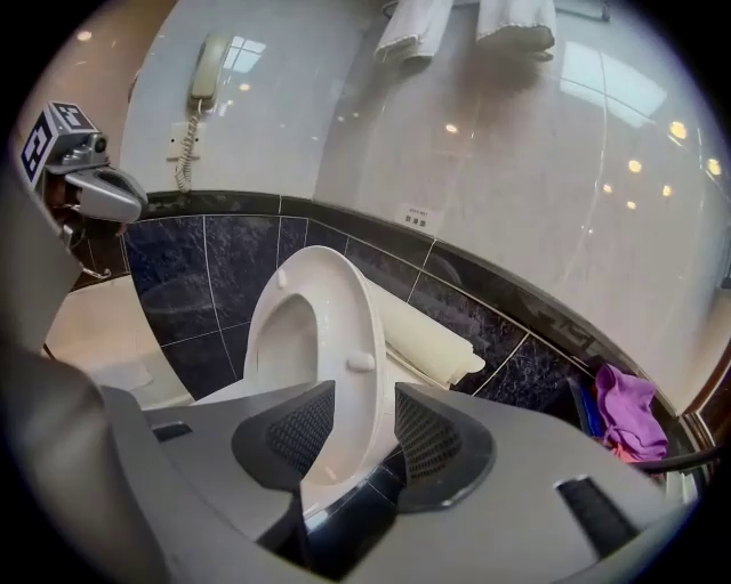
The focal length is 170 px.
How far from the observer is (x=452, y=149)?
0.791 ft

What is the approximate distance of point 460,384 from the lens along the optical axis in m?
0.33

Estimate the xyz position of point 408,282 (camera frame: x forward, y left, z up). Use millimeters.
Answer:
(369, -90, 33)

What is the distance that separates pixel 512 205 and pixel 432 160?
6.76 inches

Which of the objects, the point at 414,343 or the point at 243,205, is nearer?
the point at 414,343

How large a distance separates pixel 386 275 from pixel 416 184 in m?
0.21

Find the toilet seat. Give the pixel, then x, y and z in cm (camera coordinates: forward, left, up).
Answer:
(342,331), at (19.4, 2.8, -3.9)

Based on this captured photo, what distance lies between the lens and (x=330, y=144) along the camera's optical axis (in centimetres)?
43.3

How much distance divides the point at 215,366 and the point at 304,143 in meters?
0.90

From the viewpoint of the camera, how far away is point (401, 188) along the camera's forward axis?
0.33 meters

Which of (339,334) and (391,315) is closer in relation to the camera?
(339,334)

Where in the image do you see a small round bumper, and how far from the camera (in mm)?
(358, 362), 176 mm

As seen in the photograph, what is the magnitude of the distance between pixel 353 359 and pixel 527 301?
0.28 metres

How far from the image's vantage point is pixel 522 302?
0.23 m

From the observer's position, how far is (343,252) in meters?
0.49

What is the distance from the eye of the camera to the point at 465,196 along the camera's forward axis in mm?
254

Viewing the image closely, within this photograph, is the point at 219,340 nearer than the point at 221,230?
No

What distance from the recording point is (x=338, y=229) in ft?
1.59

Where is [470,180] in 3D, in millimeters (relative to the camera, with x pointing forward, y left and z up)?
(241, -180, 204)
